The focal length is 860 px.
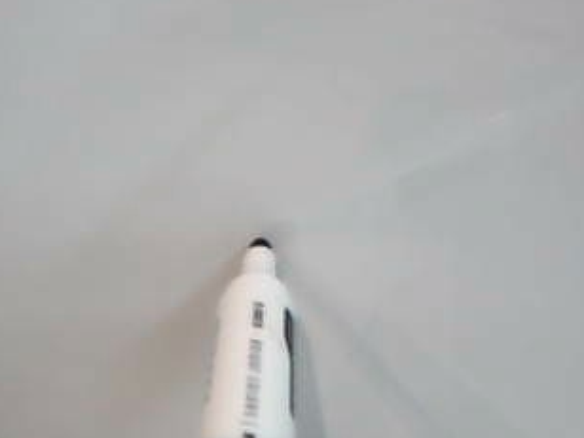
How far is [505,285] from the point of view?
17.0cm

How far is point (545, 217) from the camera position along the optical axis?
0.526ft

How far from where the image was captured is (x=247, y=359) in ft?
0.442

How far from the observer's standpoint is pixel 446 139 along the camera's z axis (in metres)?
0.162

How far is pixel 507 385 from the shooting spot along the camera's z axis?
182mm

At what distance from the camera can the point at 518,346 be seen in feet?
0.575
